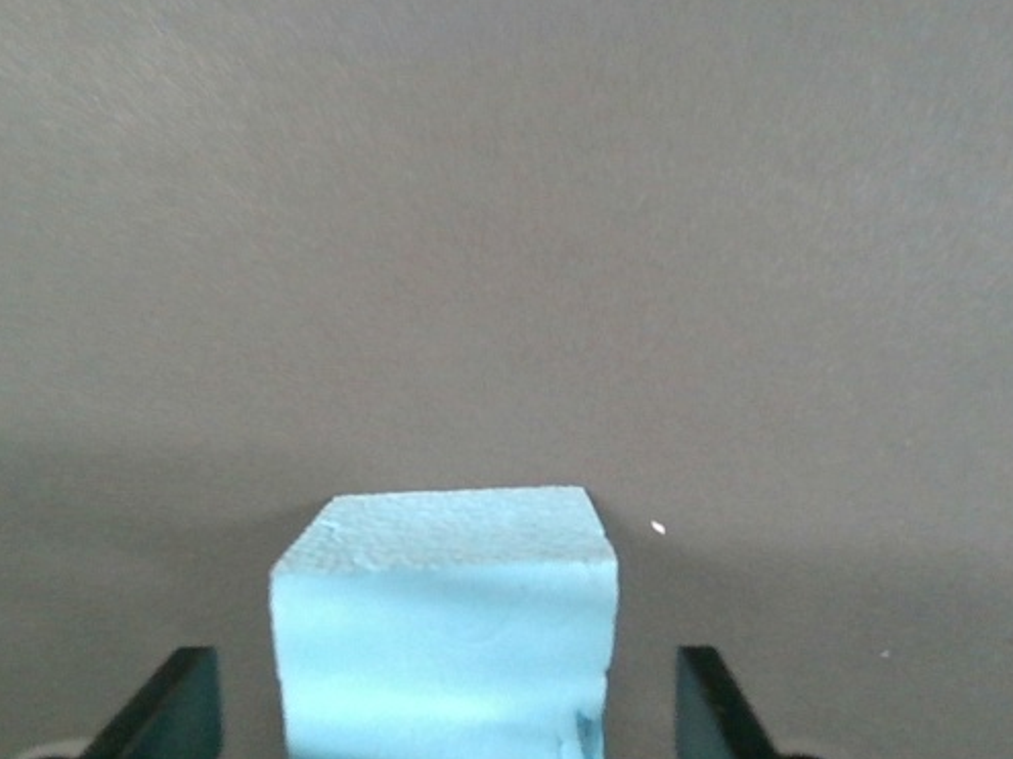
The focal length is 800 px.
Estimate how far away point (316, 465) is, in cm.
19.1
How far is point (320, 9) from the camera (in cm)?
18.1
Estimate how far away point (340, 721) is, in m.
0.14
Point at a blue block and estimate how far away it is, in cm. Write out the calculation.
Position in the image: (445, 618)
Edges: (282, 689), (604, 685)
Apparent size = √((604 − 282)² + (689 − 685)²) = 322 px
Physical size ≈ 5.9 cm
Depth = focal length × physical size / apparent size = 800 × 5.9 / 322 = 14.7 cm
